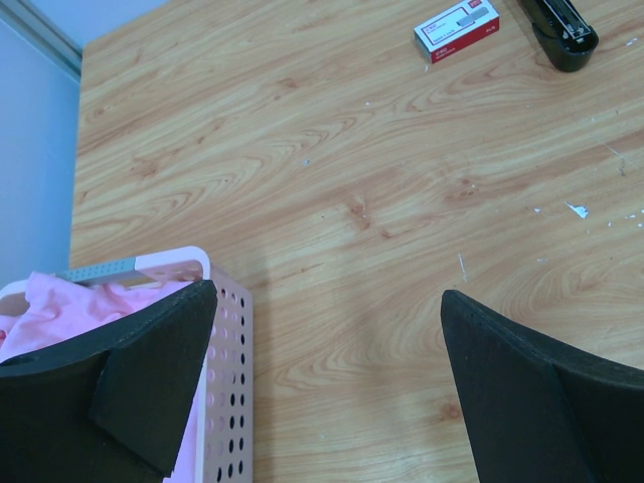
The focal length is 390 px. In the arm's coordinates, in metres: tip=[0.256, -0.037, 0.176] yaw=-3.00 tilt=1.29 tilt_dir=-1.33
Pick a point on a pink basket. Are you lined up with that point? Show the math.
Pink basket: pixel (224, 391)
Where the gripper would land if lowered vertically: (397, 353)
Gap right in the picture ≈ -0.111 m
Gap up in the picture ≈ -0.032 m
Picture right, in the arm's axes = (cos(yaw), sin(yaw)) = (cos(-3.00), sin(-3.00)) = (-0.990, -0.141)
Picture up, in the arm's axes = (-sin(yaw), cos(yaw)) = (0.141, -0.990)
Move = gap right × picture right + gap up × picture up = -0.111 × (-0.990, -0.141) + (-0.032) × (0.141, -0.990) = (0.105, 0.047) m
Target = tip + move = (0.256, -0.037) + (0.105, 0.047) = (0.361, 0.010) m
Distance to move = √(0.105² + 0.047²) = 0.115 m
Lined up (within 0.02 m)? 0.115 ≥ 0.02, so no
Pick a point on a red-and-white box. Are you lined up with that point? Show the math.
Red-and-white box: pixel (470, 20)
Where the gripper would land if lowered vertically: (397, 353)
Gap right in the picture ≈ 0.084 m
Gap up in the picture ≈ 0.293 m
Picture right, in the arm's axes = (cos(yaw), sin(yaw)) = (cos(-3.00), sin(-3.00)) = (-0.990, -0.141)
Picture up, in the arm's axes = (-sin(yaw), cos(yaw)) = (0.141, -0.990)
Move = gap right × picture right + gap up × picture up = 0.084 × (-0.990, -0.141) + 0.293 × (0.141, -0.990) = (-0.042, -0.302) m
Target = tip + move = (0.256, -0.037) + (-0.042, -0.302) = (0.214, -0.339) m
Distance to move = √((-0.042)² + (-0.302)²) = 0.305 m
Lined up (within 0.02 m)? 0.305 ≥ 0.02, so no
